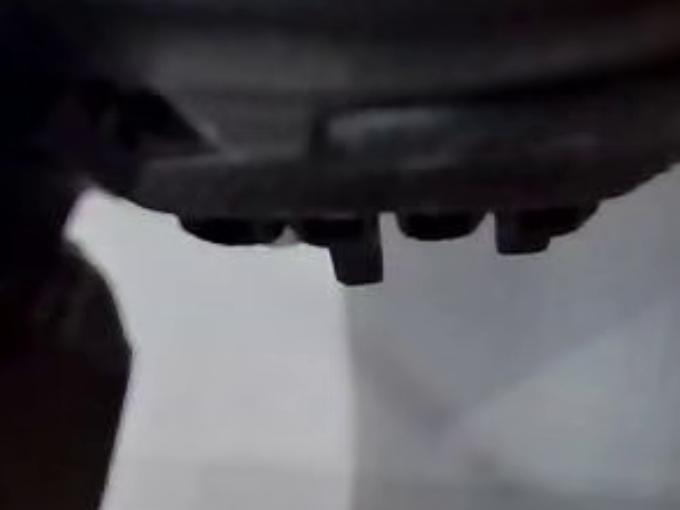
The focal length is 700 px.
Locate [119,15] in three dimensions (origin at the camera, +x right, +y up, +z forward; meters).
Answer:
(-0.016, 0.017, 0.054)

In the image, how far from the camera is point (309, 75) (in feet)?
0.18

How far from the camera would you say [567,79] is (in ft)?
0.18

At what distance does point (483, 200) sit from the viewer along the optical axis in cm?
6.6

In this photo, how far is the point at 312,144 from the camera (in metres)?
0.06

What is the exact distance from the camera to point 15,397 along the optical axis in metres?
0.08

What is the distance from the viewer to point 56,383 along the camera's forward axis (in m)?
0.08

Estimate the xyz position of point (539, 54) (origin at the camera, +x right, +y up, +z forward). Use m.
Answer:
(0.014, 0.014, 0.055)

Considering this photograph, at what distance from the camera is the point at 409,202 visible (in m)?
0.07

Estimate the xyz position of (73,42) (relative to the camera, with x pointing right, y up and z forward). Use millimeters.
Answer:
(-20, 16, 56)

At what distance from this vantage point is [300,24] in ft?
0.18

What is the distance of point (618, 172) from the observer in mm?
63

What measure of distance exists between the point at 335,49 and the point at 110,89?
0.02 meters
